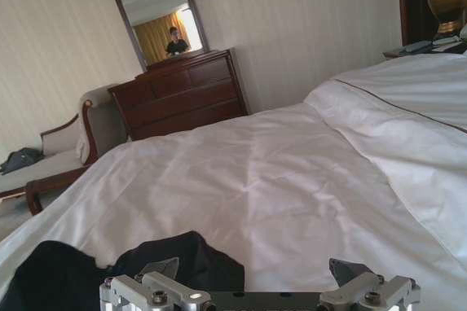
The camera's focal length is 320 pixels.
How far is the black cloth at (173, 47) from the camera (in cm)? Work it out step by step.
Actual size ≈ 20.8 cm
Opposite edges: (166, 49), (187, 44)
Size in the image = √((187 - 166)² + (49 - 44)²) = 22 px
Distance from the camera = focal length · actual size / size in the image = 320 · 20.8 / 22 = 302.5 cm
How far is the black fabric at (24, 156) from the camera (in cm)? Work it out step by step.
Actual size ≈ 48.2 cm
Opposite edges: (0, 166), (41, 151)
Size in the image = √((41 - 0)² + (166 - 151)²) = 44 px
Distance from the camera = focal length · actual size / size in the image = 320 · 48.2 / 44 = 350.5 cm
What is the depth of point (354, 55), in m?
3.039
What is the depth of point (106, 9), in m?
2.986
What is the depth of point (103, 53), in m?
3.160
